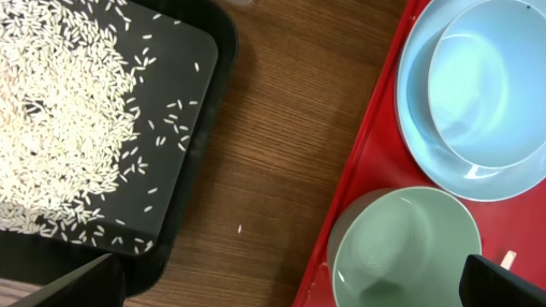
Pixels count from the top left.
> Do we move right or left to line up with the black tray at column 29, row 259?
From what I can see, left.
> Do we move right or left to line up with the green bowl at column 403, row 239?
From what I can see, right.
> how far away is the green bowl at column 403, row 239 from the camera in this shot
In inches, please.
It's about 11.5 inches away.
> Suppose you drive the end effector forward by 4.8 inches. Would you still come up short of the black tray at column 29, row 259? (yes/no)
no
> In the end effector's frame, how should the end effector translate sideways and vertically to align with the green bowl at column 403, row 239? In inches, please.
It's 3.6 inches right and 4.9 inches down.
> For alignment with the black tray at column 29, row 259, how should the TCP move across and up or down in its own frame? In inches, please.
Shift 6.4 inches left and 3.2 inches down.
